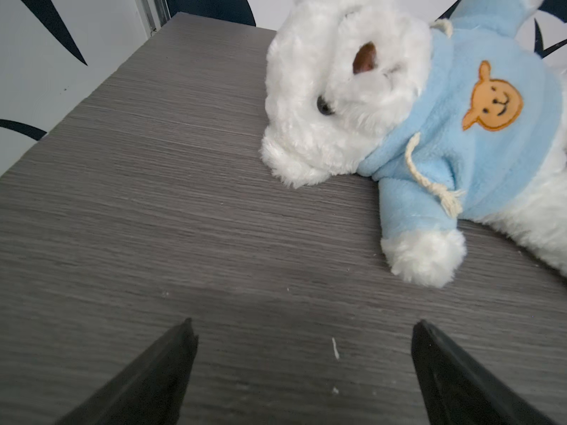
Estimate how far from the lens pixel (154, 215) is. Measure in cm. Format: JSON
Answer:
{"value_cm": 17.3}
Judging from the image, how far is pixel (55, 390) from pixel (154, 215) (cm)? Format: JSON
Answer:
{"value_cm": 9.3}
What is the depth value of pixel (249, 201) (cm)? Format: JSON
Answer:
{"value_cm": 18.3}
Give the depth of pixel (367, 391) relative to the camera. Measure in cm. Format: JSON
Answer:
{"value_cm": 12.4}
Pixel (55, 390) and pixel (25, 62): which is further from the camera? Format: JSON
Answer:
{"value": "pixel (25, 62)"}
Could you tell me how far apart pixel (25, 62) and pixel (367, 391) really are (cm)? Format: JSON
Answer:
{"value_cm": 40.0}
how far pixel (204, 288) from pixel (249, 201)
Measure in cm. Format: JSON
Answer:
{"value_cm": 6.6}
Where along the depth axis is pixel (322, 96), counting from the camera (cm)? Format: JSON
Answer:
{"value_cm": 13.9}
